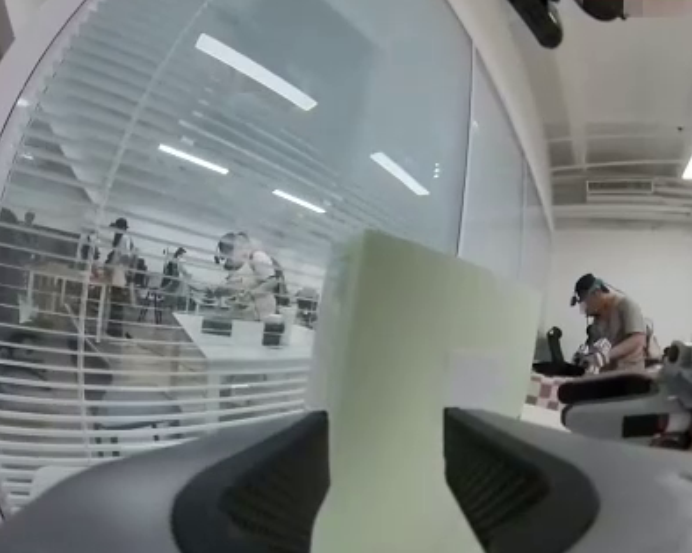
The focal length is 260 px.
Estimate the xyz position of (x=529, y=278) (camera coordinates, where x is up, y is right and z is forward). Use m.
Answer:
(-0.006, 1.589, 1.976)

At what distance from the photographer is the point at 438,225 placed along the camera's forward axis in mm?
787

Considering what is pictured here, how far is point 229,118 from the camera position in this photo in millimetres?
373

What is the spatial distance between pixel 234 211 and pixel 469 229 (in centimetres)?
84.5

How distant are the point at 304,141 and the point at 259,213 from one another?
0.548 ft

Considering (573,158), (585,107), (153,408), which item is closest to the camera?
(153,408)

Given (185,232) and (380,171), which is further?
(380,171)

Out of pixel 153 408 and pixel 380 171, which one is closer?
pixel 153 408

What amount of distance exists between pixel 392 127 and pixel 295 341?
564 millimetres

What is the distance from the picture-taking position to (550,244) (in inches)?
128.49

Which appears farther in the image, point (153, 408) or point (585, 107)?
point (585, 107)

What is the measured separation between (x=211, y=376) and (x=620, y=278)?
462.9 cm

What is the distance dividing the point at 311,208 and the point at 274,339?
24.8 centimetres

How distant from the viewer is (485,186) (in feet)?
3.49

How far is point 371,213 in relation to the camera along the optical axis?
59.6cm

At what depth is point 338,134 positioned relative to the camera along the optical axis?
1.693 ft

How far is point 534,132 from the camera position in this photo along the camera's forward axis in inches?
81.33

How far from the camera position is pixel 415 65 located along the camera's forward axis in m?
0.67

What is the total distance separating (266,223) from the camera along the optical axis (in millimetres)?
433

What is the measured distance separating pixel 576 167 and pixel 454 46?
346.4cm

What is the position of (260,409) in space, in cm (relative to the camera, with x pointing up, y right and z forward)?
(-23.1, -15.3, 42.8)

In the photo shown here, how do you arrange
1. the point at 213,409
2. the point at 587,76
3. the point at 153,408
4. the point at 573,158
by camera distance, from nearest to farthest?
the point at 153,408 → the point at 213,409 → the point at 587,76 → the point at 573,158

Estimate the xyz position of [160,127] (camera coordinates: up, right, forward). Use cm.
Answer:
(20.6, -26.1, 30.9)
